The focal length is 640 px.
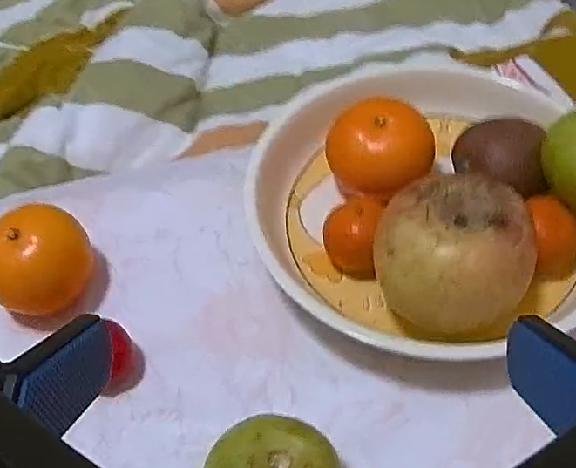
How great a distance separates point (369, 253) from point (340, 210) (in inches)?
0.99

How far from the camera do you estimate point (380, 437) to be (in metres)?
0.273

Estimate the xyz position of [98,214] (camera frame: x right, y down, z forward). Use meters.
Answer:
(-0.110, -0.010, 0.368)

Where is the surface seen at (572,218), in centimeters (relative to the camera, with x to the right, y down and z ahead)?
(13.8, -0.6, 29.7)

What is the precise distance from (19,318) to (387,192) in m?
0.203

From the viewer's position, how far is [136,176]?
0.396 m

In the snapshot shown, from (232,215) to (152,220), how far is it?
45 millimetres

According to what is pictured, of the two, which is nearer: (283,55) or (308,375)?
(308,375)

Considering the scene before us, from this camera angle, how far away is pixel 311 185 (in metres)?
0.361

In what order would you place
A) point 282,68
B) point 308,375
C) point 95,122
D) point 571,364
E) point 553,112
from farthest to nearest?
point 282,68, point 95,122, point 553,112, point 308,375, point 571,364

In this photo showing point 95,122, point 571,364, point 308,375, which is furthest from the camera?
point 95,122

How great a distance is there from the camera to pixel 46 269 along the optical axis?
0.981ft

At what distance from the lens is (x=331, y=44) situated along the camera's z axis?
780 mm

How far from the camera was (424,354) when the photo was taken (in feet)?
0.852

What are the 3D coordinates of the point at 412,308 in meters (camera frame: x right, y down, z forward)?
(0.051, 0.031, 0.266)

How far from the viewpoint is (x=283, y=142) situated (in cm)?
35.4

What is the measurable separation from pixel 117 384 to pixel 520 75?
13.38 inches

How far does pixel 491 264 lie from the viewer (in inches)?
9.83

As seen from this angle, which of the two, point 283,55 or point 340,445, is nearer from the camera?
point 340,445

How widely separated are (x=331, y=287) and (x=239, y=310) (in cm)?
4.7

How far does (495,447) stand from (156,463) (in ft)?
0.481

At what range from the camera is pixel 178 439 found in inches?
10.94

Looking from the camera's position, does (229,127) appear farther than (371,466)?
Yes
